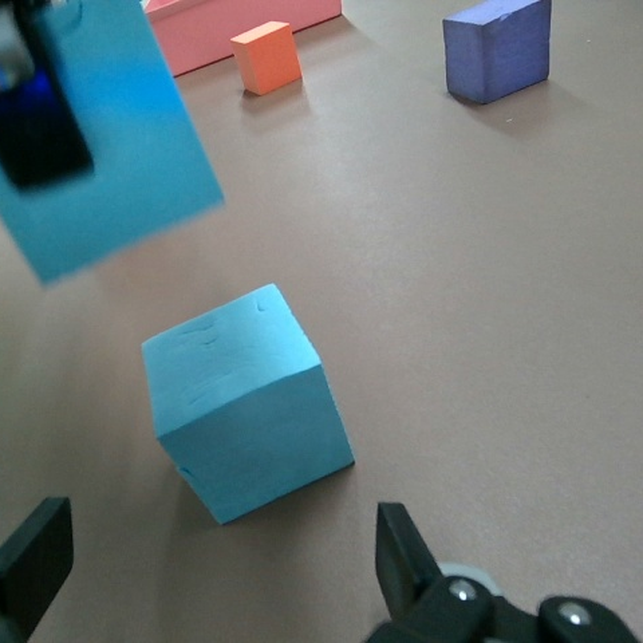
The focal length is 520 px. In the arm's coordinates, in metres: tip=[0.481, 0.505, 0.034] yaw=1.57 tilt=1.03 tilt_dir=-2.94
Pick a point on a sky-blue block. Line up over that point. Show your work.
Sky-blue block: at (247, 418)
Where the gripper would land: (272, 574)
Offset right in the picture ≈ 0.008 m (as if seen from straight overhead; perspective puts the point's pixel left of the landing spot)
Offset up in the picture ≈ 0.032 m
Picture right, in the arm's axes = (cos(yaw), sin(yaw)) = (cos(1.57), sin(1.57)) = (0.001, 1.000)
Picture up, in the arm's axes = (-sin(yaw), cos(yaw)) = (-1.000, 0.001)
Move = offset right × picture right + offset up × picture up = 0.008 × (0.001, 1.000) + 0.032 × (-1.000, 0.001) = (-0.032, 0.008) m
Target = tip + move = (0.481, 0.505) + (-0.032, 0.008) = (0.449, 0.513) m
Distance to move = √((-0.032)² + 0.008²) = 0.033 m
Lined up already (within 0.02 m)? 0.033 ≥ 0.02, so no
